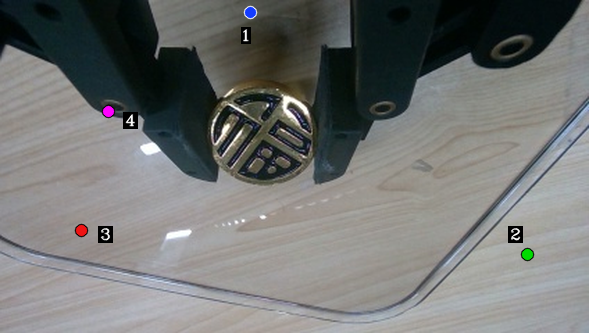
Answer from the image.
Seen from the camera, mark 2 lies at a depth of 171 mm.
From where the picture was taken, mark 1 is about 101 mm away.
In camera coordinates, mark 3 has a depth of 151 mm.
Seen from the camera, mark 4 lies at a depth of 70 mm.
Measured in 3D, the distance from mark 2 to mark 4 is 213 mm.
